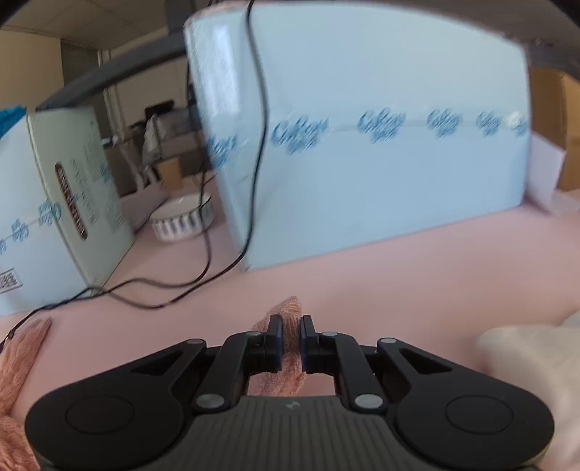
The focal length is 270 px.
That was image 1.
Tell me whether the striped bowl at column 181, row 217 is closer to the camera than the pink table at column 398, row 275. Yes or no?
No
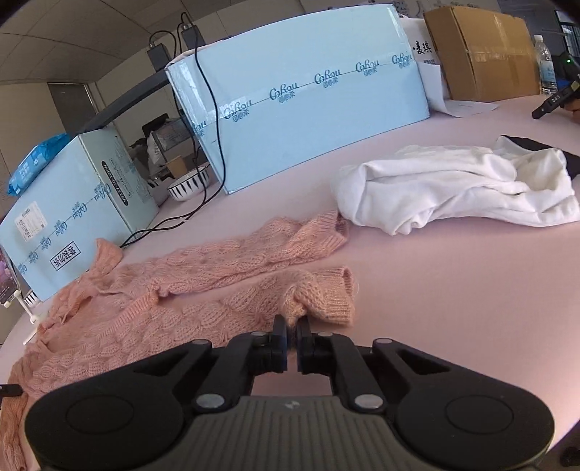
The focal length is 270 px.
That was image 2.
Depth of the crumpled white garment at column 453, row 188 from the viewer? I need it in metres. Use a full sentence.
The crumpled white garment at column 453, row 188 lies at roughly 0.162 m from the camera.
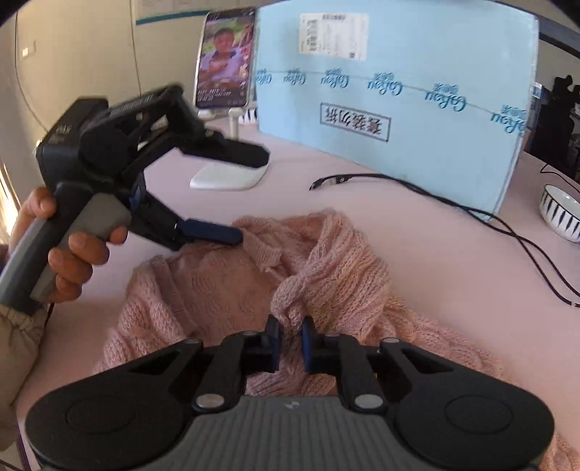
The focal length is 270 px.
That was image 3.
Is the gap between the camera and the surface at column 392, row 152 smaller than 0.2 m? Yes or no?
No
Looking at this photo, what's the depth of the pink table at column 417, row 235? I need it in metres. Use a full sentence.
From where the picture was taken, the pink table at column 417, row 235 is about 0.270 m away.
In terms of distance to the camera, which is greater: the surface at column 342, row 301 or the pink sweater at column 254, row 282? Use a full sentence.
As for the surface at column 342, row 301 and the pink sweater at column 254, row 282, the farther away is the pink sweater at column 254, row 282.
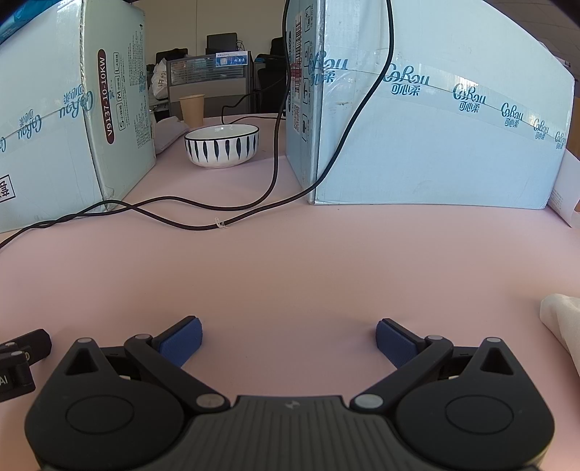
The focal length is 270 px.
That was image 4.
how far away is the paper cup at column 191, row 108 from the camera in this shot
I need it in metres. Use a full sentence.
The depth of the paper cup at column 191, row 108 is 0.618 m.
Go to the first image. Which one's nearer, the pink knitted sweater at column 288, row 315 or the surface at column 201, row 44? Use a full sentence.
From the camera's viewpoint, the closer of the pink knitted sweater at column 288, row 315 and the surface at column 201, row 44 is the pink knitted sweater at column 288, row 315.
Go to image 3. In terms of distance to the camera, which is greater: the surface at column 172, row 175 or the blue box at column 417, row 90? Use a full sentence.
As for the surface at column 172, row 175 and the blue box at column 417, row 90, the farther away is the surface at column 172, row 175.
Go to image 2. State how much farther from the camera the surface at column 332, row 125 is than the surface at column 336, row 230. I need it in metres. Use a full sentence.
With the surface at column 336, row 230 set to zero depth, the surface at column 332, row 125 sits at 0.222 m.
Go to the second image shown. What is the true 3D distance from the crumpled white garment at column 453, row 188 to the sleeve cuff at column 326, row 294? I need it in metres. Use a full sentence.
A straight line from the crumpled white garment at column 453, row 188 to the sleeve cuff at column 326, row 294 would be 0.118 m long.
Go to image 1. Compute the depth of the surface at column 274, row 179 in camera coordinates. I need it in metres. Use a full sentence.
From the lens, the surface at column 274, row 179 is about 0.254 m away.
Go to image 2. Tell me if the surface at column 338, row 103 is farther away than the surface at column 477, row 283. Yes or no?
Yes
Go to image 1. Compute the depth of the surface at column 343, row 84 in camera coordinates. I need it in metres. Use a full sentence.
From where the picture was taken, the surface at column 343, row 84 is about 0.216 m away.
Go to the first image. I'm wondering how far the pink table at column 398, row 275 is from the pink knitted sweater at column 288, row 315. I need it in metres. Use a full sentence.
The vector from the pink knitted sweater at column 288, row 315 to the pink table at column 398, row 275 has a length of 0.168 m.
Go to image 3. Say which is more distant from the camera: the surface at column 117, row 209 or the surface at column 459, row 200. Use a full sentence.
Seen from the camera, of the surface at column 117, row 209 and the surface at column 459, row 200 the further one is the surface at column 459, row 200.
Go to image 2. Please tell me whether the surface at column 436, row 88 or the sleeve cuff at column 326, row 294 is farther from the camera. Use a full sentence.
Between the sleeve cuff at column 326, row 294 and the surface at column 436, row 88, the one that lies farther from the camera is the surface at column 436, row 88.
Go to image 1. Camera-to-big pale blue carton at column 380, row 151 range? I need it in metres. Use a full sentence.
Looking through the camera, the big pale blue carton at column 380, row 151 is about 0.257 m away.
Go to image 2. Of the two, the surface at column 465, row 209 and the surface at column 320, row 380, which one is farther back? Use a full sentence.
Of the surface at column 465, row 209 and the surface at column 320, row 380, the more distant from the viewpoint is the surface at column 465, row 209.
